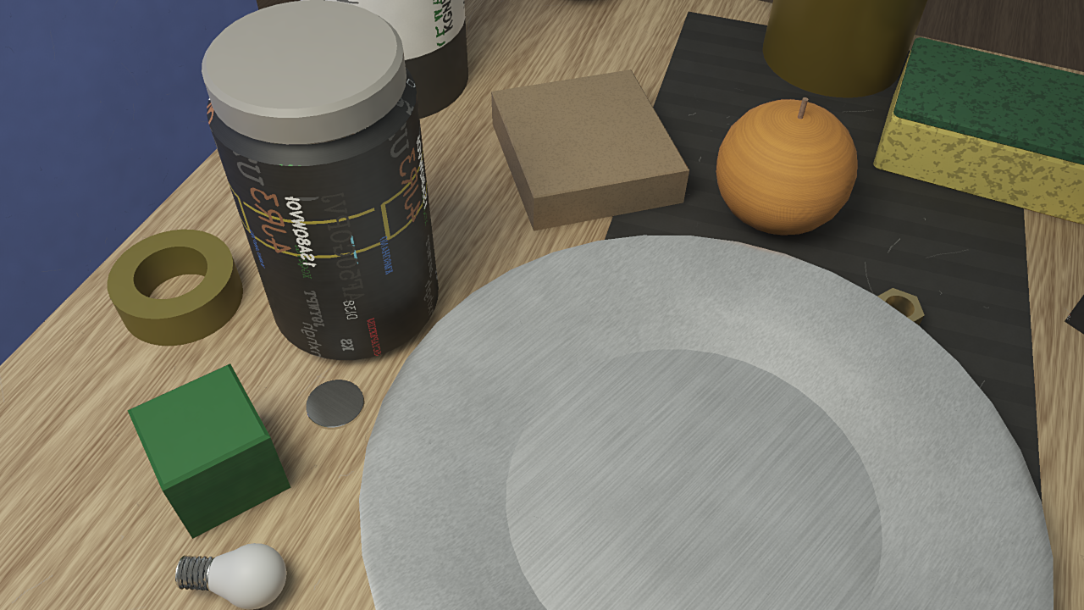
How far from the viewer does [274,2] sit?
223.9cm

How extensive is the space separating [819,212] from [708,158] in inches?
3.46

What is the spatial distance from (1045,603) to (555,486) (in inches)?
6.89

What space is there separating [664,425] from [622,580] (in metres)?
0.070

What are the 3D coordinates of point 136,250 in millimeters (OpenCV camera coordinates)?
(-185, -25, 410)

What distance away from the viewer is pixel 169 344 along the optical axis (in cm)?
39.7

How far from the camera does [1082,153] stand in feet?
1.406

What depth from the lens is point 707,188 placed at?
47.0 cm

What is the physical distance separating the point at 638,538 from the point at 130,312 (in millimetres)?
234

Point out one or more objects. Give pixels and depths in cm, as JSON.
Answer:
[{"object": "box", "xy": [587, 149], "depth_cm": 45.2}]

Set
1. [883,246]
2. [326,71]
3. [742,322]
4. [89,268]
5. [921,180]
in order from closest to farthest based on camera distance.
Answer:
[326,71]
[742,322]
[883,246]
[921,180]
[89,268]

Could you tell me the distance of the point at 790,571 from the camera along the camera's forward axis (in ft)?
1.081

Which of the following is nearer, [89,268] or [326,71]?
[326,71]

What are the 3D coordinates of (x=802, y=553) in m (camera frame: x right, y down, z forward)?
(0.097, 0.093, 0.334)

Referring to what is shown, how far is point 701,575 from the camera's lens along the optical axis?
328mm

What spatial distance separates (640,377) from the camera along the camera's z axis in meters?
0.385

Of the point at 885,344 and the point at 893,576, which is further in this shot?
the point at 885,344

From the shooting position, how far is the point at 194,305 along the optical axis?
1.276 feet
